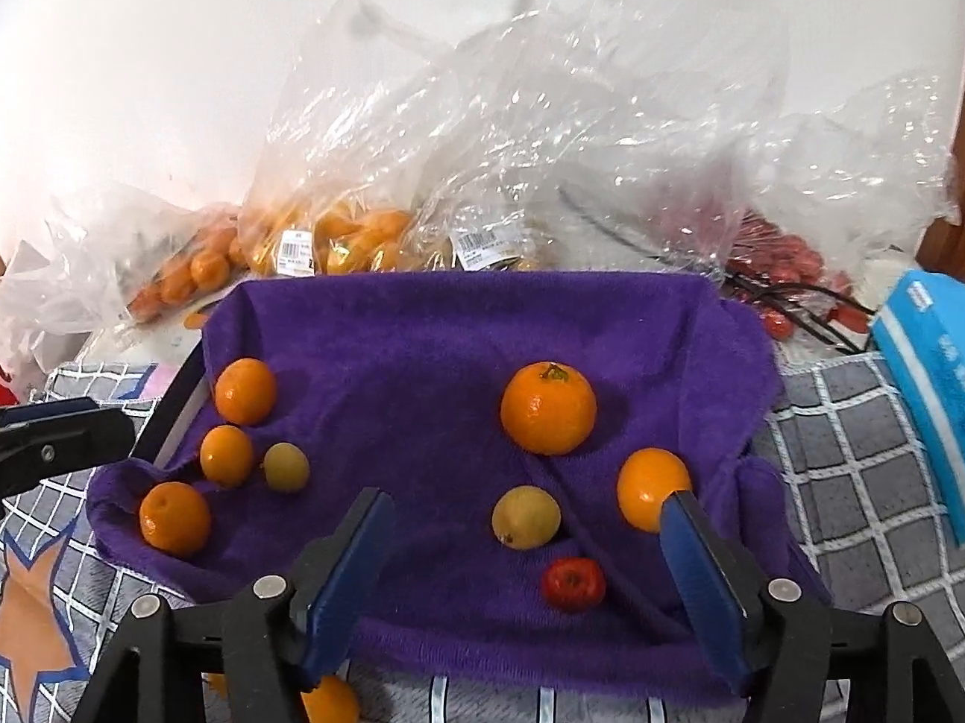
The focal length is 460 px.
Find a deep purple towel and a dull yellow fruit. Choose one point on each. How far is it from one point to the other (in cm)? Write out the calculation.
Deep purple towel: at (396, 370), depth: about 26.1 cm
Dull yellow fruit: at (524, 514), depth: about 17.5 cm
Offset in the image plane: about 9.5 cm
Depth offset = 26.1 - 17.5 = 8.6 cm
Total distance = sqrt(offset in the image plane^2 + depth offset^2) = sqrt(9.5^2 + 8.6^2) = 12.8 cm
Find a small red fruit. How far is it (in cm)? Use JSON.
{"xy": [574, 581], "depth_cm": 15.9}
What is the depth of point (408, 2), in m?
0.26
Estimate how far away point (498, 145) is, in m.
0.26
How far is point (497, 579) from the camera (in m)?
0.18
